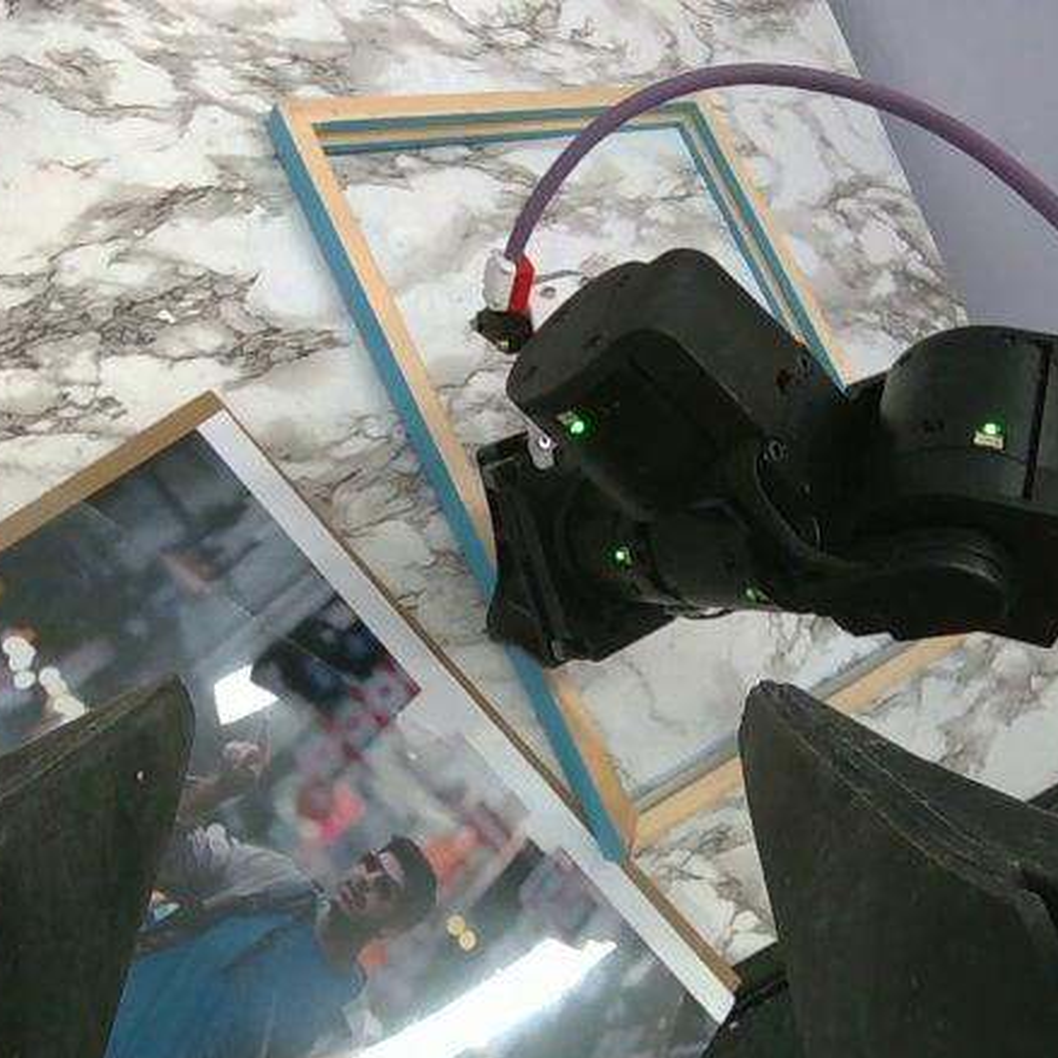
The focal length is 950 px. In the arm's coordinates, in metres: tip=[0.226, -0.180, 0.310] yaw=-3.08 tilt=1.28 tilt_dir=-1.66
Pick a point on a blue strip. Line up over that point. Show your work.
Blue strip: pixel (307, 194)
Going straight down, the gripper lands at: (186, 862)
Error right in the picture ≈ 0.021 m
Error up in the picture ≈ 0.349 m
Picture right, in the arm's axes = (cos(yaw), sin(yaw)) = (cos(-3.08), sin(-3.08)) = (-0.998, -0.062)
Picture up, in the arm's axes = (-sin(yaw), cos(yaw)) = (0.062, -0.998)
Move = error right · picture right + error up · picture up = 0.021 · (-0.998, -0.062) + 0.349 · (0.062, -0.998) = (0.001, -0.350) m
Target = tip + move = (0.226, -0.180) + (0.001, -0.350) = (0.227, -0.530) m
Distance to move = √(0.001² + (-0.350)²) = 0.350 m
Lined up already (within 0.02 m)? 0.350 ≥ 0.02, so no
